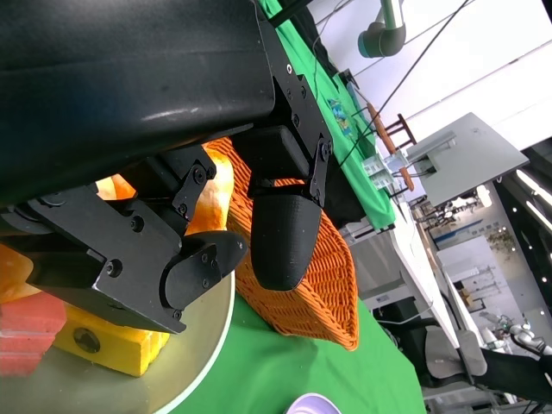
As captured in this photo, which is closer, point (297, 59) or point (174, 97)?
point (174, 97)

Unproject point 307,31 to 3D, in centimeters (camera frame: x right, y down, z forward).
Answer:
(8.3, -57.3, 109.5)

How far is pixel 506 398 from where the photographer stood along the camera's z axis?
7.382ft

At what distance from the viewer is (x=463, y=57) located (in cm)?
169.7

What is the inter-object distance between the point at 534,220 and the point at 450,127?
12.911ft

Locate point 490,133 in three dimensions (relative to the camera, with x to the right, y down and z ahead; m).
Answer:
(0.849, -0.303, 1.364)

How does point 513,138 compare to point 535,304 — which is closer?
point 513,138

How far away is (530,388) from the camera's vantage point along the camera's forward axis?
1683 mm

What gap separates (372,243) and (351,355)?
766 mm

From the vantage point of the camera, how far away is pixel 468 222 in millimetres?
4714

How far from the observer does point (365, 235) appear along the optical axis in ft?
3.515

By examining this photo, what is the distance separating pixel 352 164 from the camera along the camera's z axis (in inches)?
38.49

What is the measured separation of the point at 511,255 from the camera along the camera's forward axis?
4.737 meters

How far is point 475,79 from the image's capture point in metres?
1.749

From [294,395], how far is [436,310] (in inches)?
40.91

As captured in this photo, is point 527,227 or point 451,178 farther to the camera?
point 527,227

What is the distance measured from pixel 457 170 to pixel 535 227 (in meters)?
4.146
